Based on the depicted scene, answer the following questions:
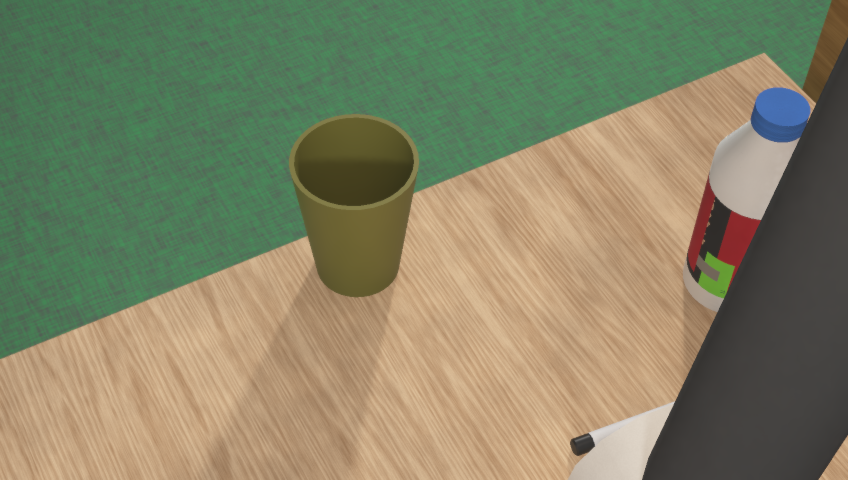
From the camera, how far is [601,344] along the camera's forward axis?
0.816m

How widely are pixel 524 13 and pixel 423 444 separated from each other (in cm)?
158.1

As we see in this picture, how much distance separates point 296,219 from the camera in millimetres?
1963

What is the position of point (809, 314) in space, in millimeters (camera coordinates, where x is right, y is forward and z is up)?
(135, 465, -26)

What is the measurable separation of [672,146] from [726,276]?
0.147 metres

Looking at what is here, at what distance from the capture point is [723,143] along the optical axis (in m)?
0.768

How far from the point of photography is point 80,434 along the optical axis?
2.528ft

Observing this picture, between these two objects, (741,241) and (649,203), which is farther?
(649,203)

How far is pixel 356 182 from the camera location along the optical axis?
0.835 metres

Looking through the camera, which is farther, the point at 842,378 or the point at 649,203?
the point at 649,203

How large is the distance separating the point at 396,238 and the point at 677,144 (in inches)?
9.41

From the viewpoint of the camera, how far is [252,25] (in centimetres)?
222.9

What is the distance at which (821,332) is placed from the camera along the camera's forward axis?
0.467 metres

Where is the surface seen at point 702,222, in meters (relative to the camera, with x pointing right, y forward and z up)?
(0.168, 0.798, 0.011)

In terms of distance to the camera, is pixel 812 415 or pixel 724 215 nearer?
pixel 812 415

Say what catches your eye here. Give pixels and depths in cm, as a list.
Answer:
- bottle (741, 191): 75.0 cm

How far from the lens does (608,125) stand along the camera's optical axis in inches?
36.78

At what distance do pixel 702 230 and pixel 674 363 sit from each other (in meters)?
0.083
